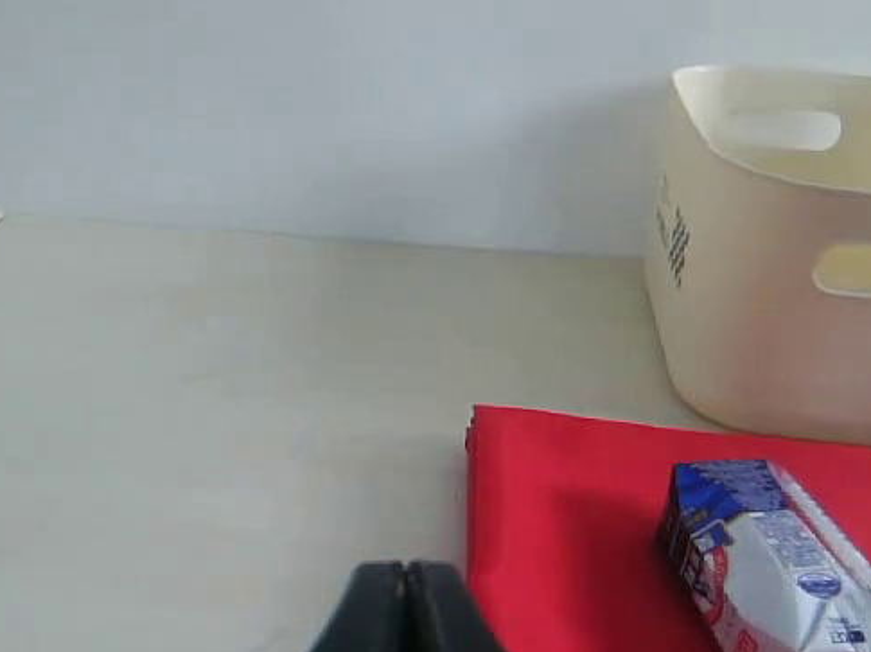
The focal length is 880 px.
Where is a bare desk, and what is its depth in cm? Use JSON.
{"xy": [105, 451], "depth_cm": 45.2}
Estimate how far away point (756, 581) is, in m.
0.323
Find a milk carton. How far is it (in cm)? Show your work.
Location: (778, 600)
Edges: (710, 627), (858, 549)
Span in pixels = sqrt((858 - 710)^2 + (627 - 549)^2) = 167 px
True span: about 6.1 cm
Distance = focal length * true span / span in pixels = 880 * 6.1 / 167 = 32.1 cm
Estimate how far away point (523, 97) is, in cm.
61.9
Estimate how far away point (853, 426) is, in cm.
46.5
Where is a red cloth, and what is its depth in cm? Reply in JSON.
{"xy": [588, 593], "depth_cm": 36.8}
